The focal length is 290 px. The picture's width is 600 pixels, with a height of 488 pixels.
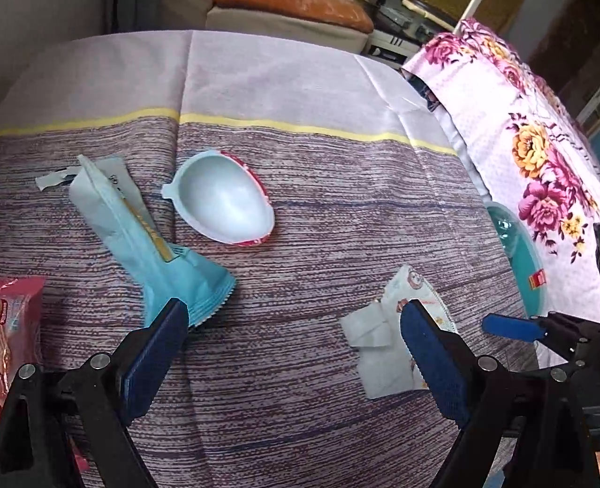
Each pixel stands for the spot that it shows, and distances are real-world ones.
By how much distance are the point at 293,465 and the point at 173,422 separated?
0.075 meters

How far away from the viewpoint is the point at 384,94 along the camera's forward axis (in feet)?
1.151

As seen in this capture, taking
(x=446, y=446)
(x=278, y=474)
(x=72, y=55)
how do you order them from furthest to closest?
(x=72, y=55) → (x=446, y=446) → (x=278, y=474)

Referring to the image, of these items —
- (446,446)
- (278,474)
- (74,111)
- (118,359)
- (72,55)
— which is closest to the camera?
(118,359)

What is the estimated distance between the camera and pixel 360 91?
0.334 meters

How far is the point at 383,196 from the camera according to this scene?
253mm

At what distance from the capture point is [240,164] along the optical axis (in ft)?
0.606

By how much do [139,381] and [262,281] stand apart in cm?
12.1

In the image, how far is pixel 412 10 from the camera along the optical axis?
3.280 feet

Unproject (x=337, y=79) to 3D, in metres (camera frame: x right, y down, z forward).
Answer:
(0.051, -0.215, 0.332)

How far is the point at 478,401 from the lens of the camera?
58 mm

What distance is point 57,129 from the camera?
0.583ft

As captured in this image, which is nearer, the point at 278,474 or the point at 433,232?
the point at 278,474

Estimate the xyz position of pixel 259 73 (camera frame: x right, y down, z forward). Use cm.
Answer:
(-4.6, -19.5, 28.7)

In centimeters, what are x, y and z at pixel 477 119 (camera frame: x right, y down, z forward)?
(42.4, -28.5, 54.1)

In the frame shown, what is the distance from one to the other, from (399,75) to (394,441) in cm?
51.2

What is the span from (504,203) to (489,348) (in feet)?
1.462

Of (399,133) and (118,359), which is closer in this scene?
(118,359)

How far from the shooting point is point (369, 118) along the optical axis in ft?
1.014

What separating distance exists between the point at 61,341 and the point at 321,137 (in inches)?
10.82

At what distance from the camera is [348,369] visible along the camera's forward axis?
0.584 feet

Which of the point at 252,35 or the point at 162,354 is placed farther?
the point at 252,35

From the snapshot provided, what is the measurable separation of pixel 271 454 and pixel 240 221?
151 millimetres
